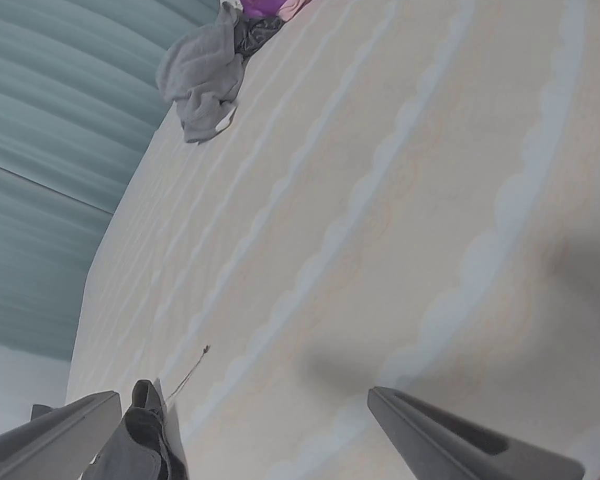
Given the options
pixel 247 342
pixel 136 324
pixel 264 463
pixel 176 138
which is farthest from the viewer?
pixel 176 138

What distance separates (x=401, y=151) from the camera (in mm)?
150

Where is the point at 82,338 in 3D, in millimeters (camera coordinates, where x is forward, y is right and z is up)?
(678, -711, -328)

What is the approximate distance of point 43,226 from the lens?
1188mm

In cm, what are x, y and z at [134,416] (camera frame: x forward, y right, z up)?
(17.7, -13.7, -15.4)

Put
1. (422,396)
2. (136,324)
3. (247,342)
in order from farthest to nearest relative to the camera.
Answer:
(136,324) → (247,342) → (422,396)

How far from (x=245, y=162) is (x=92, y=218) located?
161.0 cm

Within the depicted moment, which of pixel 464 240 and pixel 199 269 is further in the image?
pixel 199 269

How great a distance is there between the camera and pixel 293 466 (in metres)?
0.113

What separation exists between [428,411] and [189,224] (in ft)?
1.036

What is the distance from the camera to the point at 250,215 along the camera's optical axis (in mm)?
232

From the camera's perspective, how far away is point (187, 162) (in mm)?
440

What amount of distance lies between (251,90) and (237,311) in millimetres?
311

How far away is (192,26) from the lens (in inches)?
45.70

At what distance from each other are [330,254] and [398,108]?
3.96 inches

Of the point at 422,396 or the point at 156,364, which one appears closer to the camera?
the point at 422,396

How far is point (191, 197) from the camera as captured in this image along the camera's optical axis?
1.154ft

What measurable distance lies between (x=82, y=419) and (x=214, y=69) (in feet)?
1.570

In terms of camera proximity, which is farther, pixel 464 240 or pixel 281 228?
pixel 281 228

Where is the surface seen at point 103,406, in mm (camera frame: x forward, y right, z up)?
(63, -61, -54)

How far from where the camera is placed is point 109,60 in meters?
1.031

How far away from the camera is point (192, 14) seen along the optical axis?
1.136 meters

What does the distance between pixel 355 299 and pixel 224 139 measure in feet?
0.973
